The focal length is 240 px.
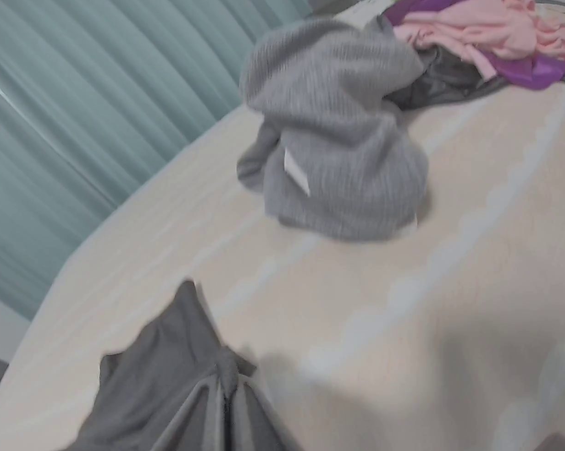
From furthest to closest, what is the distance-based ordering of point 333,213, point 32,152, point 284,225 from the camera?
point 32,152, point 284,225, point 333,213

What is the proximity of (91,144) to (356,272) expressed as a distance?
151.3 centimetres

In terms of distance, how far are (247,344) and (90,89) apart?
1489mm

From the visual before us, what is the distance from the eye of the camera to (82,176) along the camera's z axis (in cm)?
109.8

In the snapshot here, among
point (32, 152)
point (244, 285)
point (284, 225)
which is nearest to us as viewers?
point (244, 285)

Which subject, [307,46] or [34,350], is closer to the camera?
[307,46]

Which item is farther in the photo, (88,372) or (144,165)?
(144,165)

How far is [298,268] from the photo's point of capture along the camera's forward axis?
16.0 centimetres

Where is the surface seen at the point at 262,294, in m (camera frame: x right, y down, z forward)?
(-0.012, 0.046, 0.157)

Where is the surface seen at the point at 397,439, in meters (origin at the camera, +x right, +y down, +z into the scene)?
(0.051, 0.079, 0.069)

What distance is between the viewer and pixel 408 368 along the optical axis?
3.51 inches

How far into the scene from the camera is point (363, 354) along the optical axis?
0.334 ft

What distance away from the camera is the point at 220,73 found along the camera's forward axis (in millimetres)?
1154

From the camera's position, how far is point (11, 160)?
84.8 centimetres

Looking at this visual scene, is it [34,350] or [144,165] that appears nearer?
[34,350]

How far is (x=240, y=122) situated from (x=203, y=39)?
851 millimetres

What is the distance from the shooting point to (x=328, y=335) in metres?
0.117

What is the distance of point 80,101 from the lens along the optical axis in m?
0.918

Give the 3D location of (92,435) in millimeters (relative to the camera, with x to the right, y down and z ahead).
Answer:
(-126, 150, 92)

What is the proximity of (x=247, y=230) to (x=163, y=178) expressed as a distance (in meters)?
0.616

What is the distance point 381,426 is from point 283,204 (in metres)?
0.143

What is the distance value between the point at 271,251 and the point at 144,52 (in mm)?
1373

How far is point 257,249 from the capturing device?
0.641 ft
